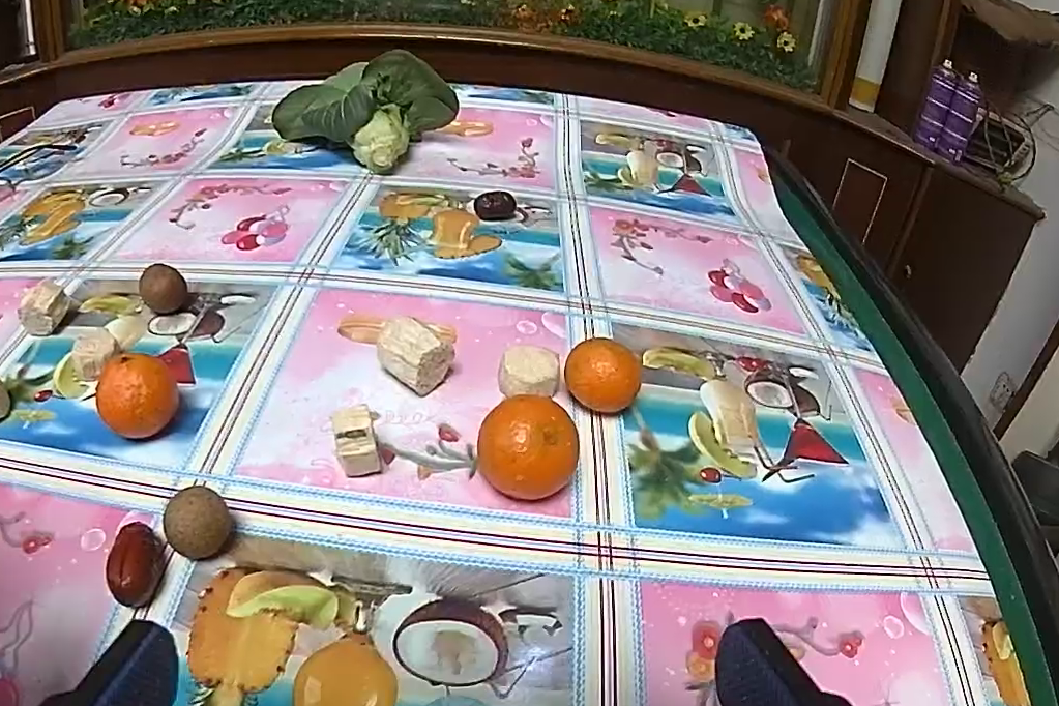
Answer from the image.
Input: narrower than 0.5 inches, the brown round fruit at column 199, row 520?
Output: no
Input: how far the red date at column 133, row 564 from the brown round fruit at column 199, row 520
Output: Looks like 1.0 inches.
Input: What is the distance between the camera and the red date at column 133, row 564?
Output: The red date at column 133, row 564 sits about 6.9 inches away.
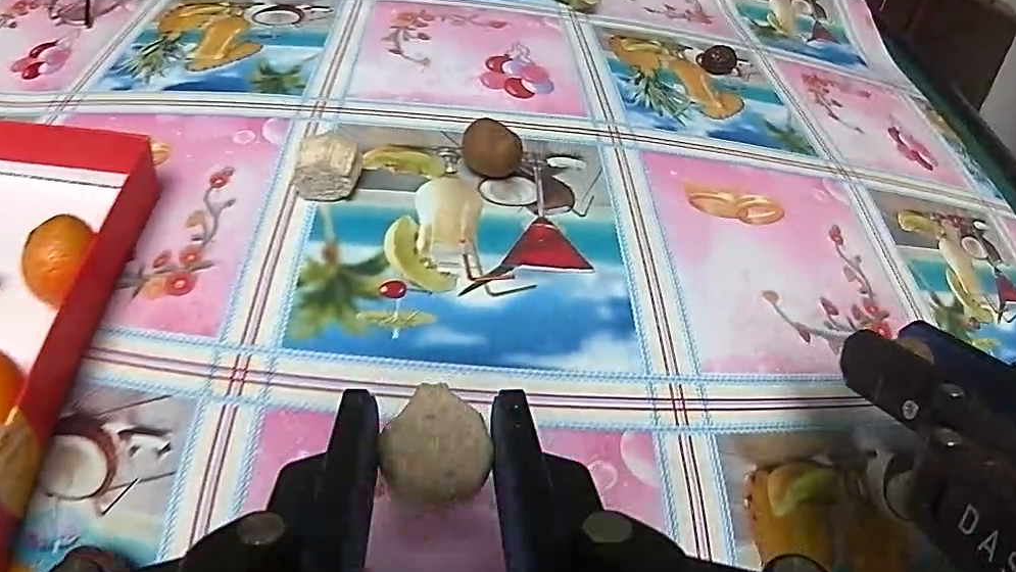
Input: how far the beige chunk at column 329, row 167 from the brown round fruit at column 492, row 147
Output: Looks like 2.6 inches.
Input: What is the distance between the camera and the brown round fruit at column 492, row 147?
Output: The brown round fruit at column 492, row 147 sits about 10.0 inches away.
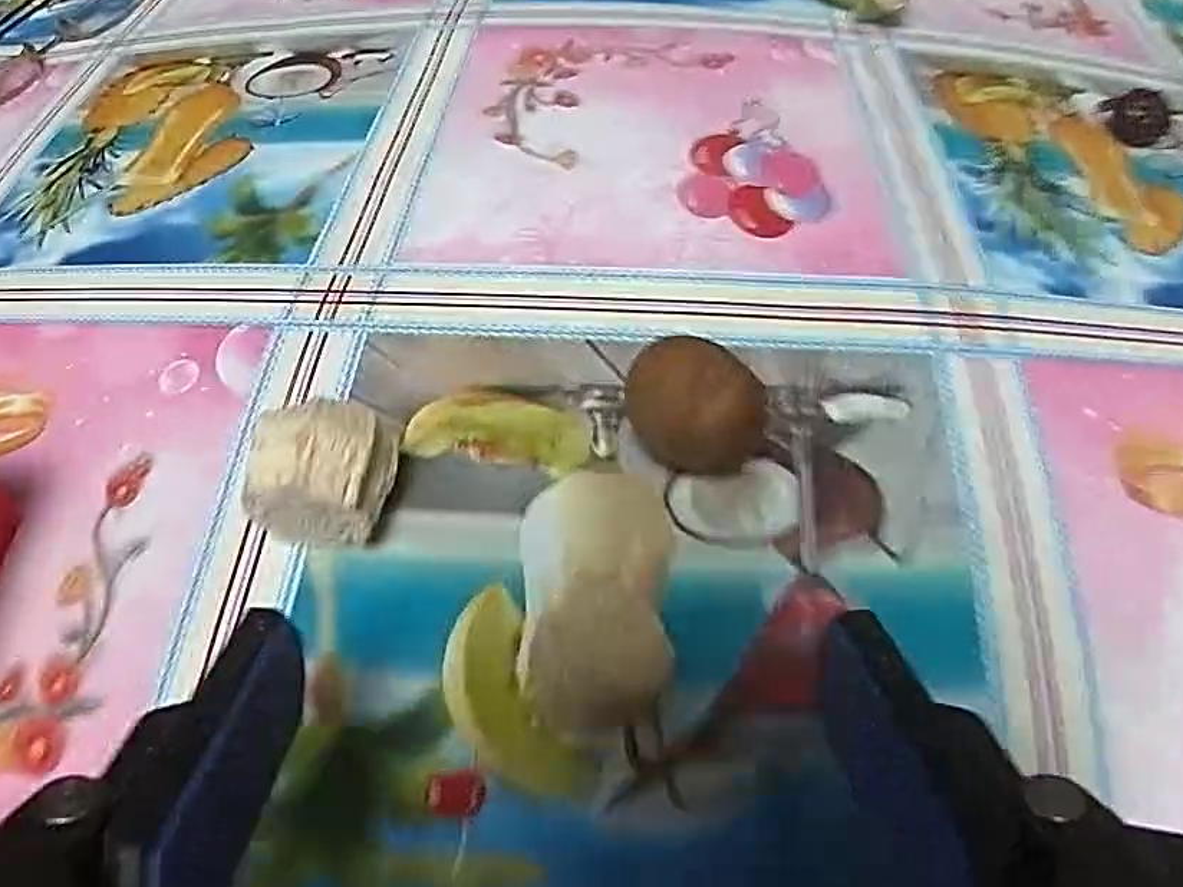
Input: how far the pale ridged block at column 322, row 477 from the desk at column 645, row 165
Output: Looks like 5.1 inches.
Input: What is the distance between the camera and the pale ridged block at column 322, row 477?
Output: The pale ridged block at column 322, row 477 sits about 5.7 inches away.
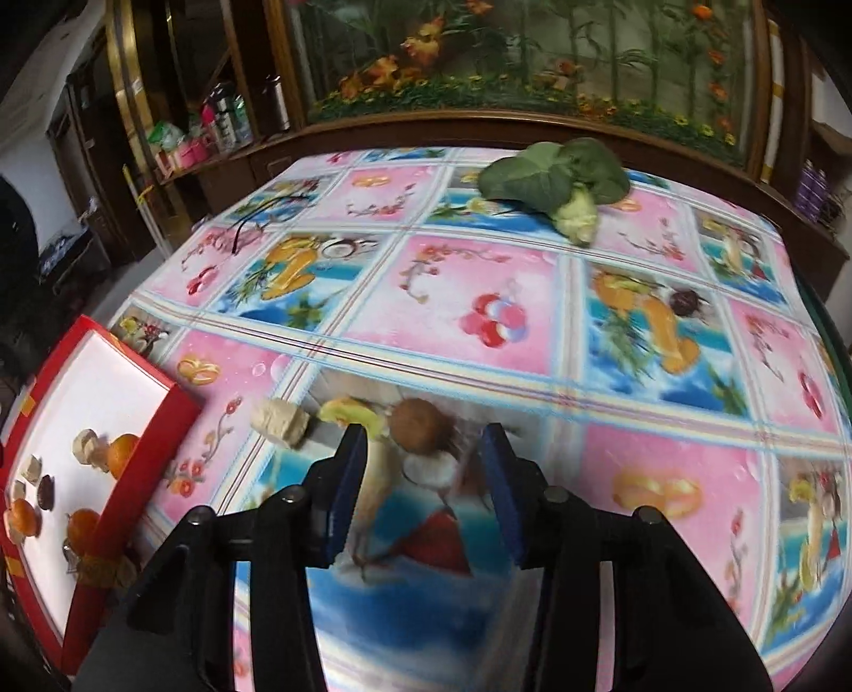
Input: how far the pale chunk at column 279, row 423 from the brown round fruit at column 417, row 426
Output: Looks like 2.5 inches.
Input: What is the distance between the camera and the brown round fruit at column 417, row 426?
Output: The brown round fruit at column 417, row 426 sits about 5.1 inches away.
